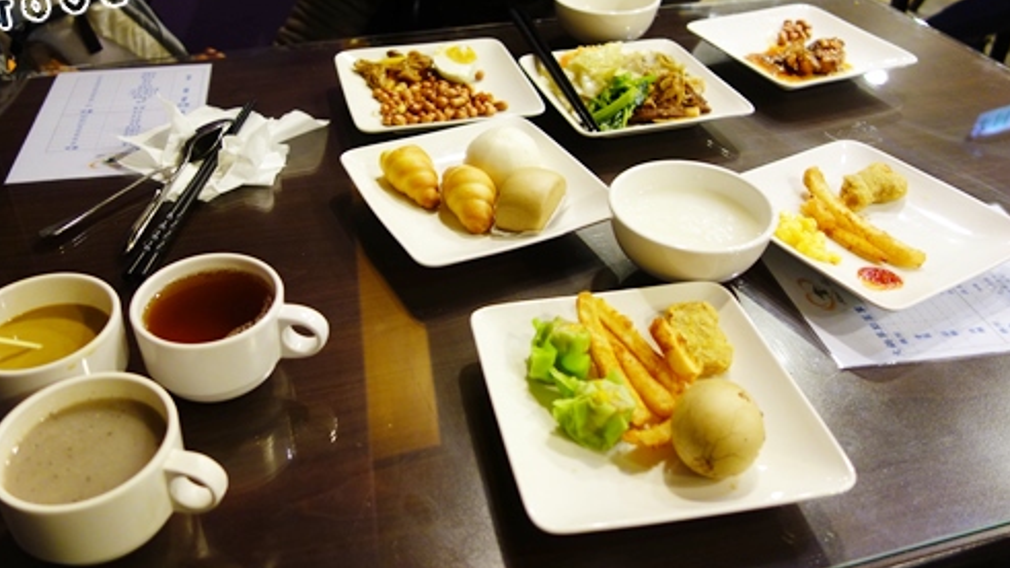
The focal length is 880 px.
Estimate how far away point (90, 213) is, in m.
0.673
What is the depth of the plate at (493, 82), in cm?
82.0
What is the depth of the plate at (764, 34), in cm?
90.4
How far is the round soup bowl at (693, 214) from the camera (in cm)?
60.4
